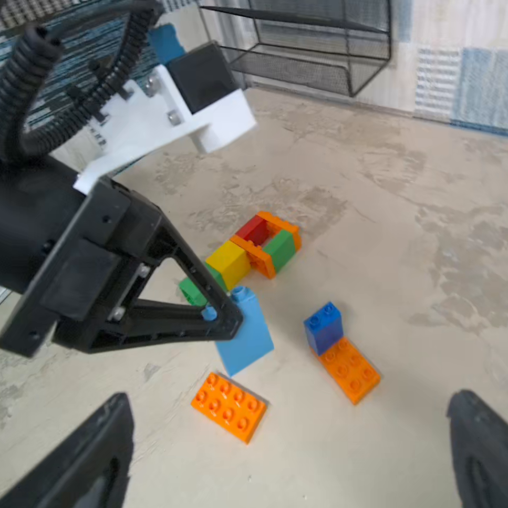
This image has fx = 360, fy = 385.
[INFO] L/R offset from the gripper to the orange plate seen at (221, 401): 6.6 cm to the left
[INFO] jaw tips to the orange plate seen at (221, 401) forward along the gripper's pointing direction: 15.7 cm
[INFO] left or right from the gripper to the blue brick seen at (323, 327): right
